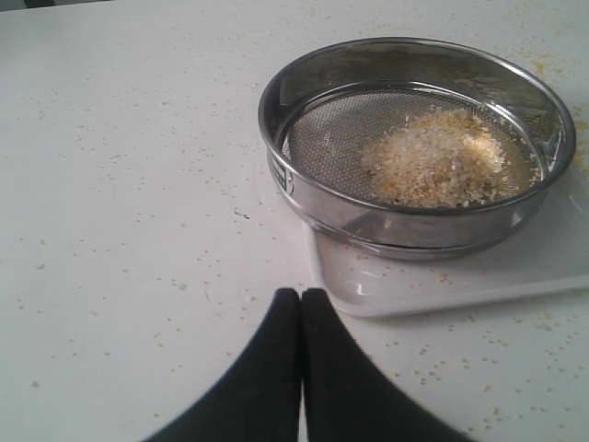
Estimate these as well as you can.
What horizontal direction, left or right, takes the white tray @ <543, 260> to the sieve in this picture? Left
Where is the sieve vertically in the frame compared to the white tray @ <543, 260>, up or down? Up
